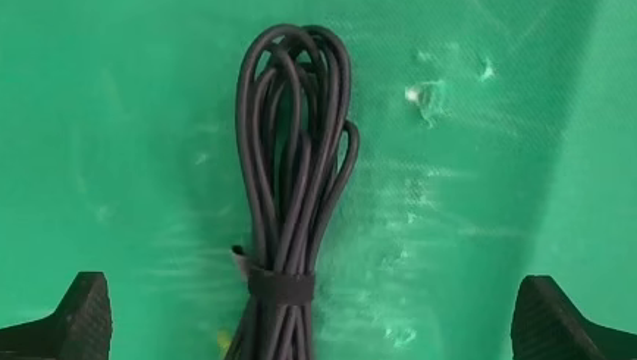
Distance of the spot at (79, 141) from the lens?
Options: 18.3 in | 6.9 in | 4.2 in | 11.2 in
11.2 in
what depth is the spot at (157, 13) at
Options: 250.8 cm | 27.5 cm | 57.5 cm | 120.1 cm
27.5 cm
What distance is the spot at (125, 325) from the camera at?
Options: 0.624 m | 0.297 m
0.297 m
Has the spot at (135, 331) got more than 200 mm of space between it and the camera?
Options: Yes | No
Yes
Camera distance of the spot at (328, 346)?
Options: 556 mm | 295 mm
295 mm
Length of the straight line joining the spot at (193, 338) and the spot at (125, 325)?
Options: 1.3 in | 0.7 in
1.3 in
